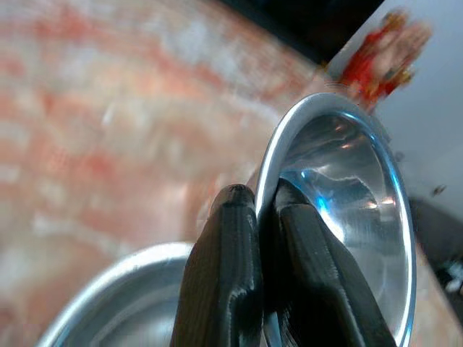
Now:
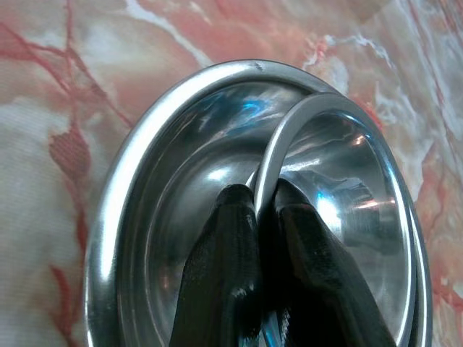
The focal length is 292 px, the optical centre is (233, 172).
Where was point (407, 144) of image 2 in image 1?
hidden
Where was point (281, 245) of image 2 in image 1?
on the gripper
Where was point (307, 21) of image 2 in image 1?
[199, 174]
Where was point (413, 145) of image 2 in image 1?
hidden
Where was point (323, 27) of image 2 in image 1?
[214, 173]
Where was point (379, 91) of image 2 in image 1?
hidden
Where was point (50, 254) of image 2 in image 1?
out of view
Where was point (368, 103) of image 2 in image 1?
hidden
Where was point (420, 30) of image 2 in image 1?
hidden
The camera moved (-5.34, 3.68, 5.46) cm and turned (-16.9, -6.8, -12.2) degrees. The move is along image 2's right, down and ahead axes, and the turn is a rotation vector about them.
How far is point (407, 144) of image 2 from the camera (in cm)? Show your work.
In image 1: hidden, so can't triangulate
Depth by eye ~ 28.9 cm
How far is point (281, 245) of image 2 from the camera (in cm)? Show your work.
In image 1: it moves with the camera, so can't triangulate
Depth by eye ~ 7.0 cm
